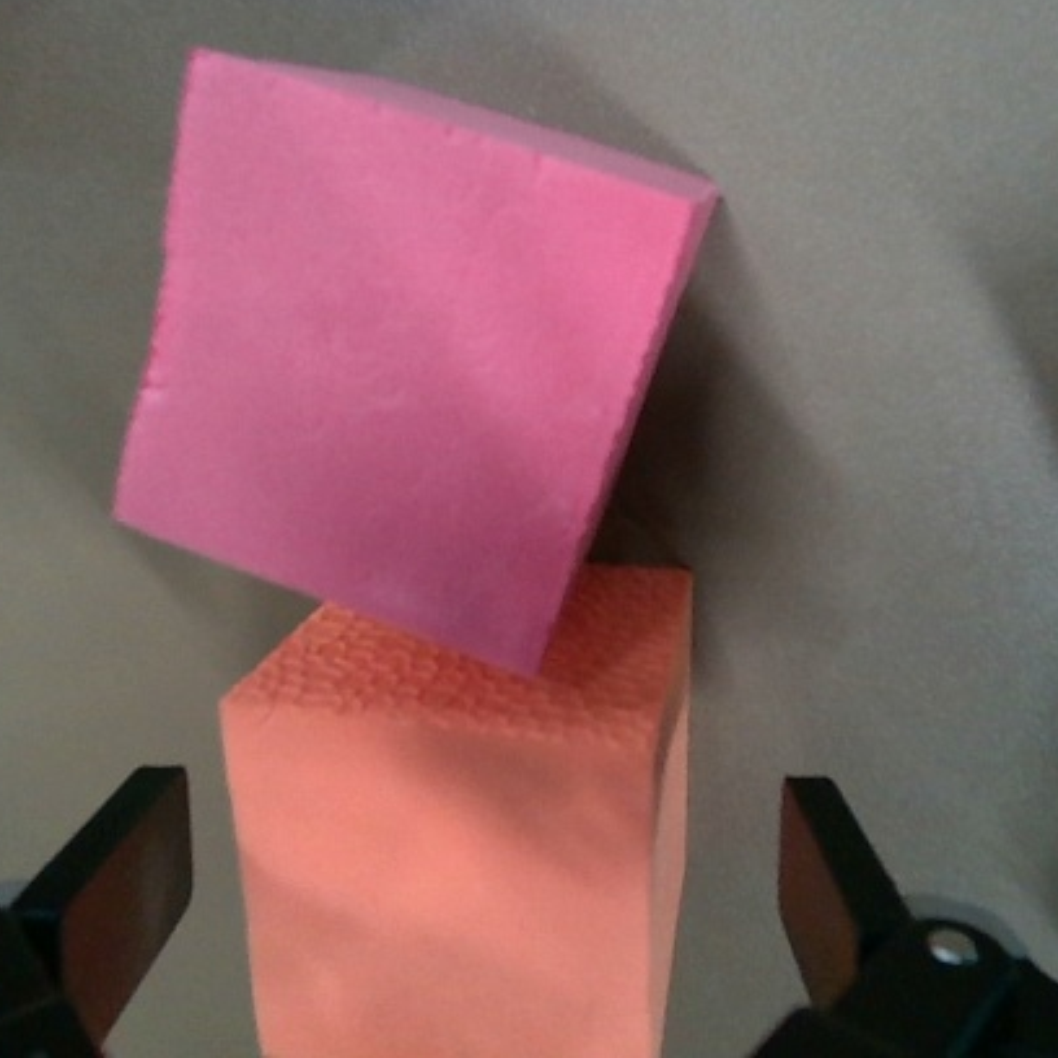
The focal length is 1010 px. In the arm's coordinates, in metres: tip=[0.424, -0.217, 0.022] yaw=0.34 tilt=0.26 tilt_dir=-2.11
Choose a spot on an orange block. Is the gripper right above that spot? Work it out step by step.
Orange block: pixel (465, 838)
Where the gripper would land: (487, 826)
Gap right in the picture ~ 0.005 m, after correcting for the viewing angle (in raw pixels, the point is left of the landing spot)
Gap up in the picture ~ 0.020 m
Picture right, in the arm's axes = (cos(yaw), sin(yaw)) = (cos(0.34), sin(0.34)) = (0.943, 0.333)
Picture up, in the arm's axes = (-sin(yaw), cos(yaw)) = (-0.333, 0.943)
Move = gap right * picture right + gap up * picture up = 0.005 * (0.943, 0.333) + 0.020 * (-0.333, 0.943) = (-0.002, 0.021) m
Goal = tip + move = (0.424, -0.217) + (-0.002, 0.021) = (0.422, -0.196) m
Distance to move = sqrt((-0.002)**2 + 0.021**2) = 0.021 m
Lined up (within 0.02 m)? 0.021 >= 0.02, so no
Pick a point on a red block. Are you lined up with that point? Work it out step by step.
Red block: pixel (400, 423)
Where the gripper would land: (487, 826)
Gap right in the picture ~ 0.000 m
Gap up in the picture ~ 0.075 m
Picture right, in the arm's axes = (cos(yaw), sin(yaw)) = (cos(0.34), sin(0.34)) = (0.943, 0.333)
Picture up, in the arm's axes = (-sin(yaw), cos(yaw)) = (-0.333, 0.943)
Move = gap right * picture right + gap up * picture up = 0.000 * (0.943, 0.333) + 0.075 * (-0.333, 0.943) = (-0.025, 0.071) m
Goal = tip + move = (0.424, -0.217) + (-0.025, 0.071) = (0.399, -0.146) m
Distance to move = sqrt((-0.025)**2 + 0.071**2) = 0.075 m
Lined up (within 0.02 m)? 0.075 >= 0.02, so no
